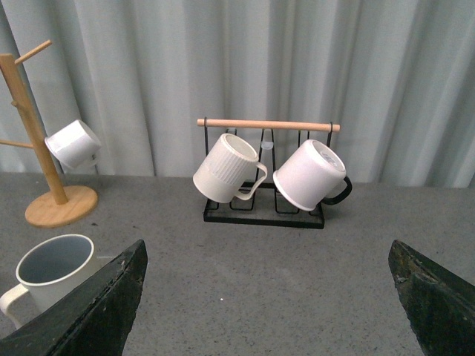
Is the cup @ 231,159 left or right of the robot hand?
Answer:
left
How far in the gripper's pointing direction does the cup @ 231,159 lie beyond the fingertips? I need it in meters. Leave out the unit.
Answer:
0.348
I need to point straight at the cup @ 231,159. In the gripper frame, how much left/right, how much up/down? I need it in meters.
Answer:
left: 0.019 and down: 0.136
